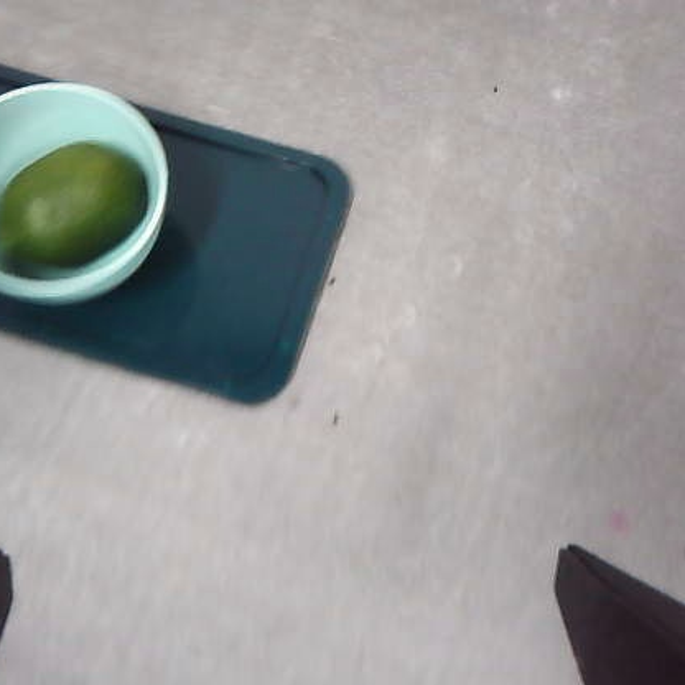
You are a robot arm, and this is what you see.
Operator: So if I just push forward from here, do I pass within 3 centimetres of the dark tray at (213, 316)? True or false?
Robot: false
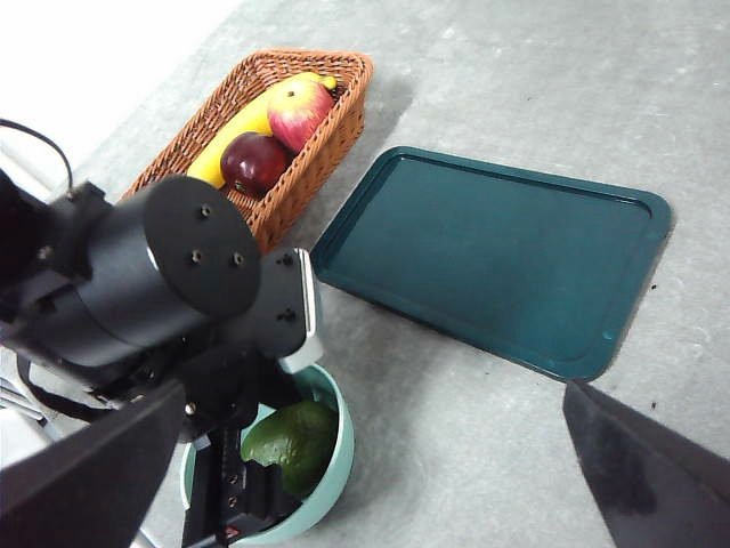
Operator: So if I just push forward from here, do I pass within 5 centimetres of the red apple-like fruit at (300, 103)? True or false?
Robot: false
